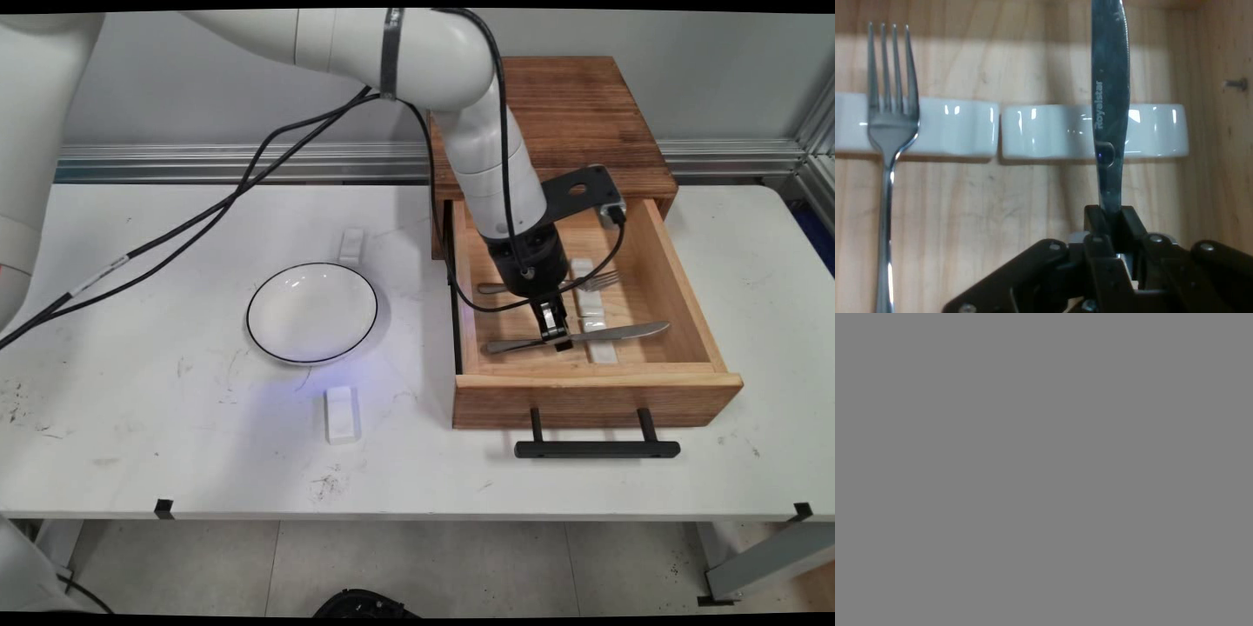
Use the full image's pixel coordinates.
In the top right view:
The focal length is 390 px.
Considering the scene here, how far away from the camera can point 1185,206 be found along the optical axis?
249 millimetres

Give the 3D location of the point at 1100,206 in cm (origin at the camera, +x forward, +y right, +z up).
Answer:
(17.6, 2.5, -2.2)

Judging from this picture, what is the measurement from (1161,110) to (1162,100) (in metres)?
0.015

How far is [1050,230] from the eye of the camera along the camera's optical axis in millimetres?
237

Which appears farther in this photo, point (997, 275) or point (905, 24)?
point (905, 24)

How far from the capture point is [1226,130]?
236mm

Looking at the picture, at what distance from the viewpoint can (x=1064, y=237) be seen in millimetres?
237

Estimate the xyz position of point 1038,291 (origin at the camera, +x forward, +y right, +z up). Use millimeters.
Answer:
(121, -2, -42)

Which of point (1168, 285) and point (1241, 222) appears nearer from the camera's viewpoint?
point (1168, 285)

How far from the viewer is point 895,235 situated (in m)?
0.225

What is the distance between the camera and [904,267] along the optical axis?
0.223 meters

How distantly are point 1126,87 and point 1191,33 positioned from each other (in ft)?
0.436

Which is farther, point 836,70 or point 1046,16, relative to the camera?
point 1046,16

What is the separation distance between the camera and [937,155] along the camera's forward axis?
0.236 metres

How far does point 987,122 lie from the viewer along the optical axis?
9.17 inches

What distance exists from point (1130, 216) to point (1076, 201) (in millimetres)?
80

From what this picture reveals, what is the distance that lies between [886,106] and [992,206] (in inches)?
3.24
